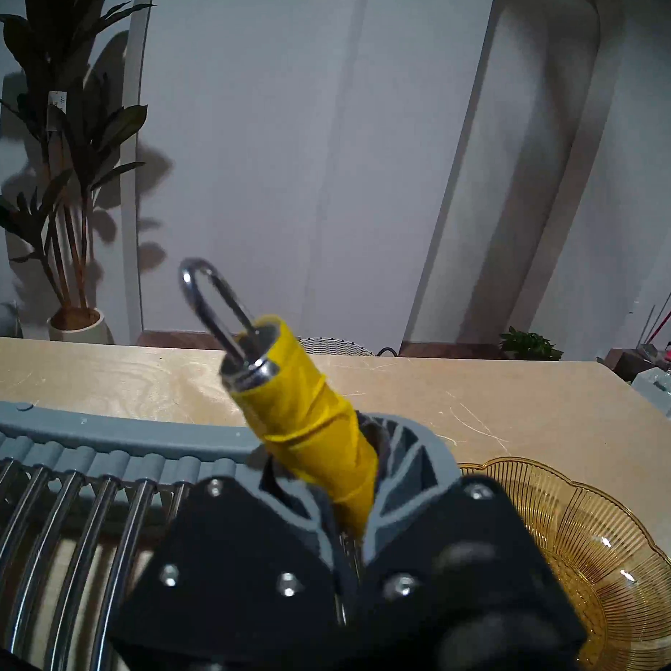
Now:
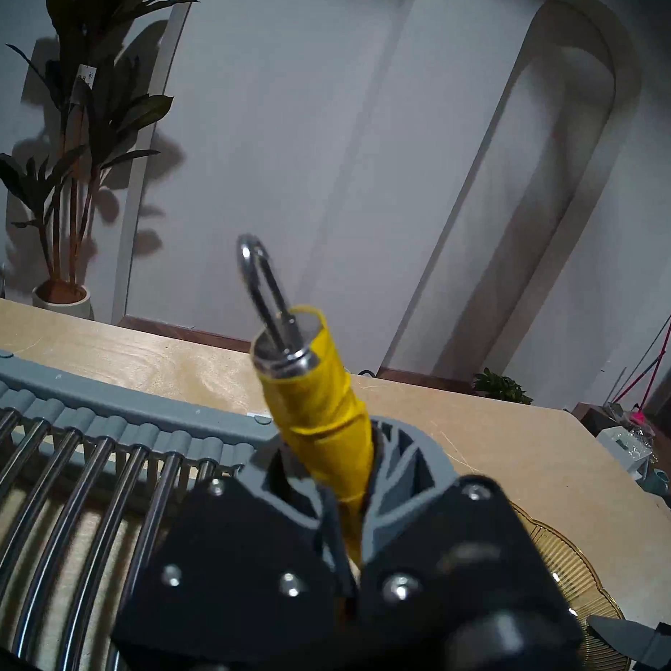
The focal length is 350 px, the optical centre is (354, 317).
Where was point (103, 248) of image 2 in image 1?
[108, 268]
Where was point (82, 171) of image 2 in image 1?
[72, 196]
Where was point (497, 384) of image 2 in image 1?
[525, 342]
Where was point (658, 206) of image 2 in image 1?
[663, 135]
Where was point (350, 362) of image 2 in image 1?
[371, 342]
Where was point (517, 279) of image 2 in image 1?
[530, 231]
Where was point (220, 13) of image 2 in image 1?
[180, 13]
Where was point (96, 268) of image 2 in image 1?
[105, 289]
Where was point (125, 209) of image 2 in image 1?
[123, 226]
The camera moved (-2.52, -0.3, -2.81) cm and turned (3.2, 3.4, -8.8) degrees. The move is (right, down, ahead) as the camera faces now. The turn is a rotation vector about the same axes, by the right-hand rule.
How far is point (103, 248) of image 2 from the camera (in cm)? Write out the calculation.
In image 1: (108, 268)
Lens distortion: too large to triangulate
Depth by eye ≈ 129.6 cm
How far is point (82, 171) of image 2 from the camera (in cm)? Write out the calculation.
In image 1: (72, 196)
Lens distortion: too large to triangulate
Depth by eye ≈ 110.5 cm
